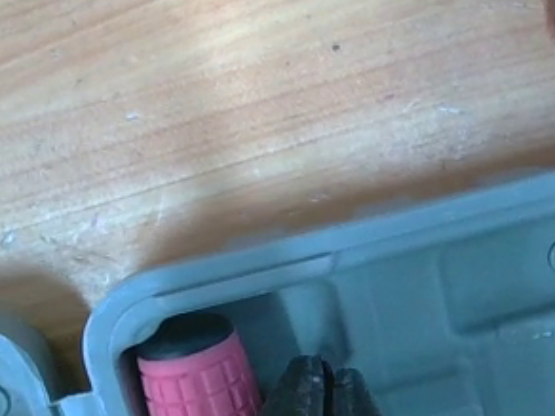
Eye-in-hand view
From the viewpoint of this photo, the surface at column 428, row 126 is 15.6 centimeters away.
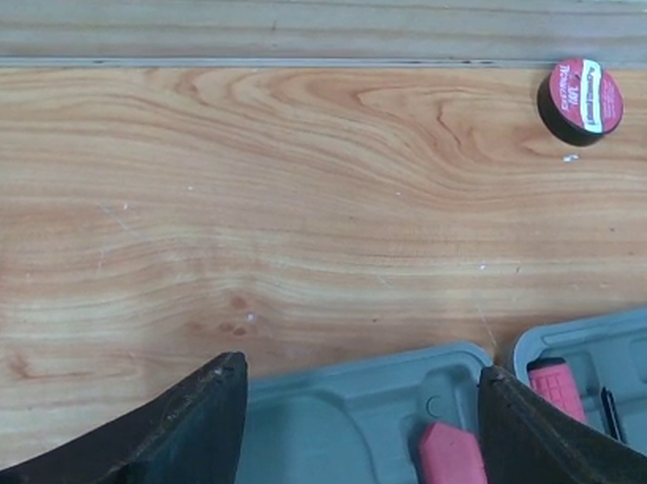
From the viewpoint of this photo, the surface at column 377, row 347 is 24.7 centimeters away.
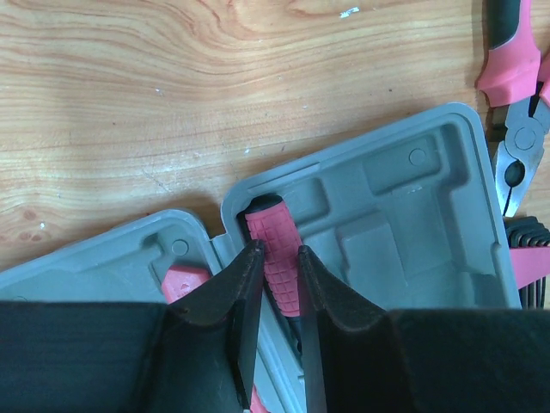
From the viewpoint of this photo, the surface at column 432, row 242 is 17.0 centimeters away.
